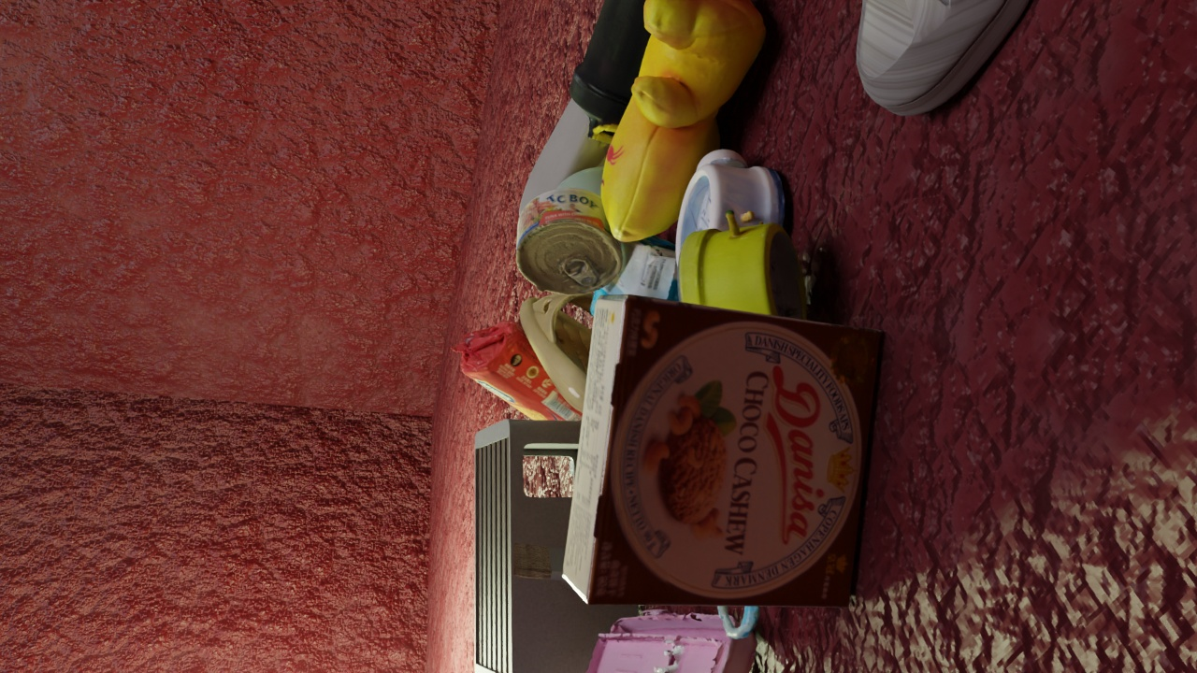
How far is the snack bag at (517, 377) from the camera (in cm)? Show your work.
Edges: (498, 323), (565, 420)
Actual span: about 12.8 cm
Span in pixels = sqrt((565 - 498)^2 + (420 - 323)^2) = 118 px
Focal length: about 860 px
Depth = focal length * actual span / span in pixels = 860 * 12.8 / 118 = 93.3 cm
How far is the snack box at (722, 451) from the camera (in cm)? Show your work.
Edges: (577, 451), (869, 451)
Actual span: about 14.5 cm
Span in pixels = 869 - 577 = 292 px
Depth = focal length * actual span / span in pixels = 860 * 14.5 / 292 = 42.7 cm
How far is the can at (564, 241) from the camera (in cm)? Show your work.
Edges: (515, 250), (627, 250)
Actual span: about 9.1 cm
Span in pixels = 627 - 515 = 112 px
Depth = focal length * actual span / span in pixels = 860 * 9.1 / 112 = 69.9 cm
